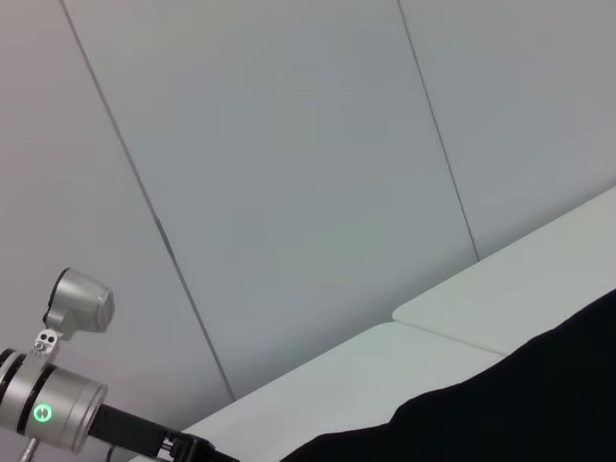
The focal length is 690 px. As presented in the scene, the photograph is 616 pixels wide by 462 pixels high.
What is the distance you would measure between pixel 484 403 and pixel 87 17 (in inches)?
21.71

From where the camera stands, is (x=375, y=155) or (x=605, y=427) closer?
(x=605, y=427)

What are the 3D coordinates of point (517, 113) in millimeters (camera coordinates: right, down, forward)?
(291, -163, 958)

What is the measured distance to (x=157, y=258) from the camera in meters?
0.801

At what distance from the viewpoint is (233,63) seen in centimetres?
80.0

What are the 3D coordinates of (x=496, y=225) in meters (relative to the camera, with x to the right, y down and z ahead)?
(0.267, -0.008, 0.973)

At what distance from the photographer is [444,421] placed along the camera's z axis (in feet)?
1.929

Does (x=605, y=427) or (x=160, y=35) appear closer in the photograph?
(x=605, y=427)

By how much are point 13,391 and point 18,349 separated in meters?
0.299

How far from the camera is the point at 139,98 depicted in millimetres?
767

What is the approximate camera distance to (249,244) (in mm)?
839

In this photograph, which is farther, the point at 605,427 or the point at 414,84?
the point at 414,84

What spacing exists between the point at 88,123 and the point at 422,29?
0.429 meters

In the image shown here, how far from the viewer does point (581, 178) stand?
1013mm

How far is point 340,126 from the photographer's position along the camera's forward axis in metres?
0.862

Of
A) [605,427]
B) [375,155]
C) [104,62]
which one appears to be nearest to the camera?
[605,427]

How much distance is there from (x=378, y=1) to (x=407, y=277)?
35.7 centimetres

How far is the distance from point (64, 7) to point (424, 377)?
1.731 feet

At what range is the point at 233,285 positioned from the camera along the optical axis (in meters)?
0.839

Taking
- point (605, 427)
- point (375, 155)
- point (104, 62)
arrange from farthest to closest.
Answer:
point (375, 155), point (104, 62), point (605, 427)

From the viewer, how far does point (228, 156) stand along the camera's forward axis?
32.06 inches

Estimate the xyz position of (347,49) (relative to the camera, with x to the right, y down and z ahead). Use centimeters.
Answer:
(4.8, -22.3, 85.0)

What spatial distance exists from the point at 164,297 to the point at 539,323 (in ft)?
1.364
